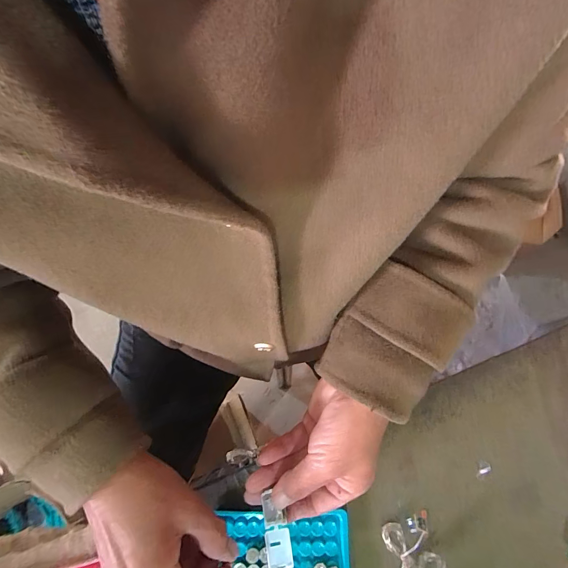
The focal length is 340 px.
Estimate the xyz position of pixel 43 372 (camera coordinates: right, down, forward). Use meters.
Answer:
(-0.167, 0.062, 0.229)

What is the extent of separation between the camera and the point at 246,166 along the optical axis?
0.516 ft

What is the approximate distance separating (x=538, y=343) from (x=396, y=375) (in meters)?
0.21

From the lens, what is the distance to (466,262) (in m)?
0.24

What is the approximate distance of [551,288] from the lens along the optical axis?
3.589 feet

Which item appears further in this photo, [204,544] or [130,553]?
[204,544]

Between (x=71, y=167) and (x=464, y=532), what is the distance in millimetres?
386

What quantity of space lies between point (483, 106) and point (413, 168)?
0.114ft

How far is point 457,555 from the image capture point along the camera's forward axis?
0.912ft

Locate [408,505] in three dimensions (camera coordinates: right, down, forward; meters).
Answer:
(0.112, 0.202, 0.291)

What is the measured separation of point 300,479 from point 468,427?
17.7 centimetres

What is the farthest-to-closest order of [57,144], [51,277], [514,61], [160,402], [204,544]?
[160,402] → [204,544] → [51,277] → [514,61] → [57,144]

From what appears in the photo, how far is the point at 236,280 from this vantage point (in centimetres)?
21.8

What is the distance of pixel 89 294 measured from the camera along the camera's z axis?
20.5cm

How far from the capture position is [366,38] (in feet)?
0.47

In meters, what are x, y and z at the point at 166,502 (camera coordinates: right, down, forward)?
(-0.081, 0.150, 0.220)

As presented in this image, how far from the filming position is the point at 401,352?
0.23 meters

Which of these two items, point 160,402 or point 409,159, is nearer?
point 409,159

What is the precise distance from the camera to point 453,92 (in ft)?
0.48

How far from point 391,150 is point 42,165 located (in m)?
0.14

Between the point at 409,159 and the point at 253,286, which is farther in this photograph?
the point at 253,286

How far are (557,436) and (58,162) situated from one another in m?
0.42

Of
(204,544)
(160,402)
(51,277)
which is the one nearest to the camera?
(51,277)
